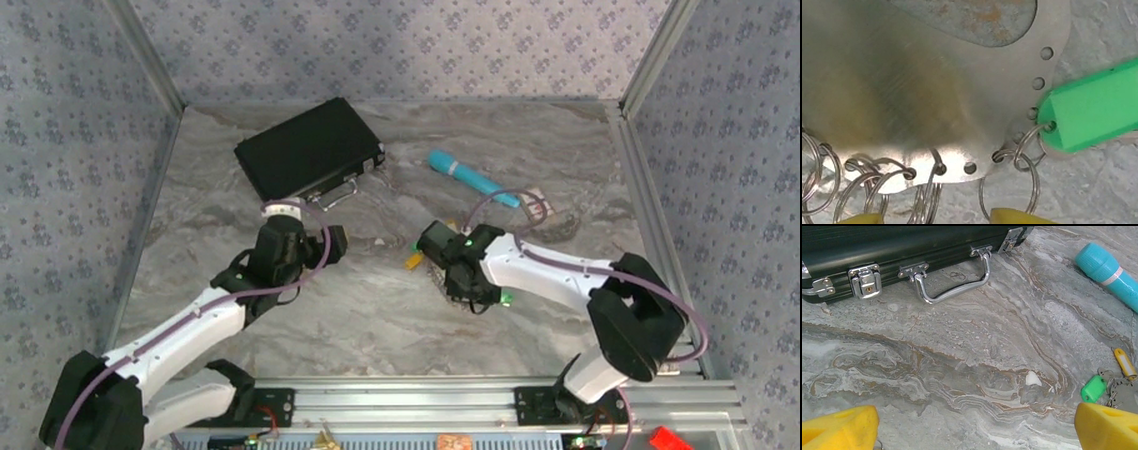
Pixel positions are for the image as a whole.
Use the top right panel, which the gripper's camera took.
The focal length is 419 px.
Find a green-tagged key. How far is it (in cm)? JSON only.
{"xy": [1109, 103], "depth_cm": 13.2}
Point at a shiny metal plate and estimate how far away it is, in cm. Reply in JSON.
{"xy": [858, 62], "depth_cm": 12.4}
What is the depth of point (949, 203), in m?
0.137
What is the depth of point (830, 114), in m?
0.126
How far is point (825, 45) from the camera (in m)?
0.121
